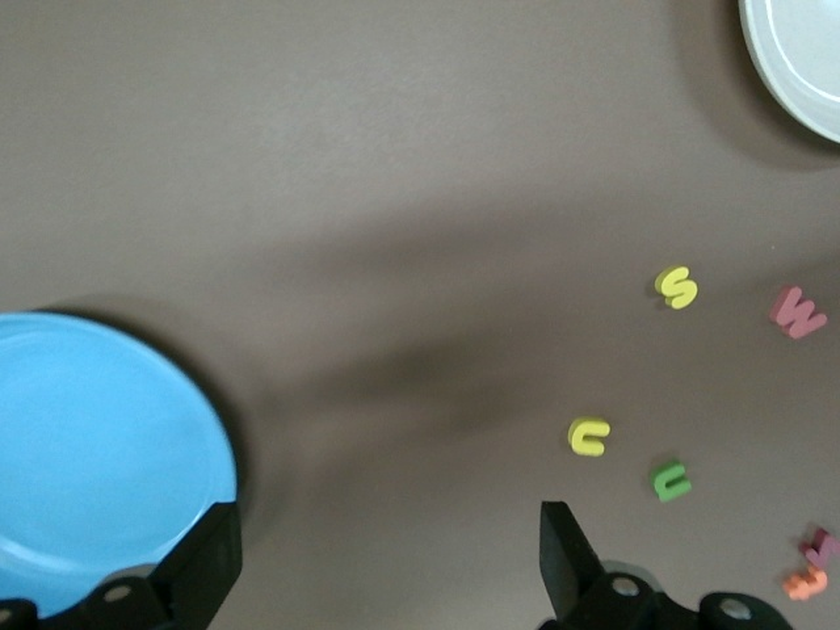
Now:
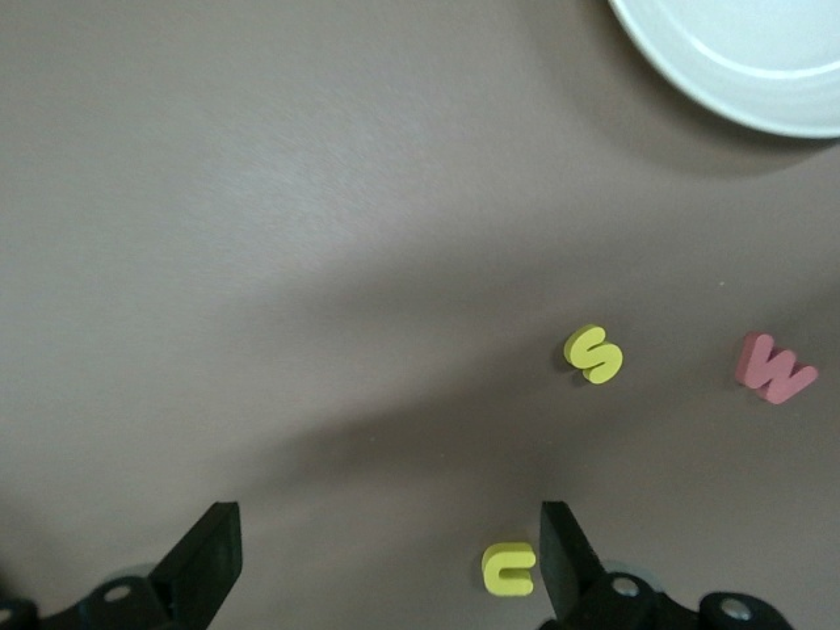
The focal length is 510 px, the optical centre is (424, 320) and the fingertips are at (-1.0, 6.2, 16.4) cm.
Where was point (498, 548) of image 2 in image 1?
[584, 419]
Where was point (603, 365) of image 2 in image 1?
[682, 295]
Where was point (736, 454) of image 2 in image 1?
[759, 373]
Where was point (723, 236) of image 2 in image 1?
[782, 212]
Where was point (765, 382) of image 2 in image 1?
[790, 322]
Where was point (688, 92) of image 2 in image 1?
[785, 106]
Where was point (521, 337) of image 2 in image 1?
[627, 268]
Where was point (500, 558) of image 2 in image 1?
[585, 427]
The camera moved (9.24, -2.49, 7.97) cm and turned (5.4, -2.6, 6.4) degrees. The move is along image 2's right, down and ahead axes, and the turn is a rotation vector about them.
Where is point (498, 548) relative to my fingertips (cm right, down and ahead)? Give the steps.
Match in image 1: (584, 419)
Lens distortion: small
With the camera's turn undone = (584, 419) rotated by (-5.4, 2.6, -6.4) degrees = (627, 451)
Disparity in x = 627 - 498 = 129 px
Pixels from centre = 627 - 424 = 203 px
Depth = (focal length · move right - pixels from centre · move ahead) / disparity = (510 · 9.24 - 203 · 7.97) / 129 = (4712.4 - 1617.91) / 129 = 3094.49 / 129 = 24.0 cm
Right of the camera = (x - centre x) · depth / focal length = (498 - 424) · 24.0 / 510 = 3.5 cm
Down from the camera = (y - centre y) · depth / focal length = (548 - 320) · 24.0 / 510 = 10.7 cm
From the fingertips = (right, down, depth) - fingertips = (3.5, 10.7, 24.0) - (-1.0, 6.2, 16.4) = (4.5, 4.5, 7.6) cm
Between the fingers? no
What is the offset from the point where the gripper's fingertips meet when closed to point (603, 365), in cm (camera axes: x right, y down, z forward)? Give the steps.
Match in image 1: (682, 295)
Lens distortion: small
With the camera's turn undone = (682, 295) rotated by (-5.4, 2.6, -6.4) degrees = (709, 312)
Disparity in x = 709 - 603 = 106 px
Pixels from centre = 709 - 424 = 285 px
Depth = (focal length · move right - pixels from centre · move ahead) / disparity = (510 · 9.24 - 285 · 7.97) / 106 = (4712.4 - 2271.45) / 106 = 2440.95 / 106 = 23.0 cm
Right of the camera = (x - centre x) · depth / focal length = (603 - 424) · 23.0 / 510 = 8.1 cm
Down from the camera = (y - centre y) · depth / focal length = (365 - 320) · 23.0 / 510 = 2.0 cm
From the fingertips = (right, down, depth) - fingertips = (8.1, 2.0, 23.0) - (-1.0, 6.2, 16.4) = (9.1, -4.2, 6.6) cm
Between the fingers? no
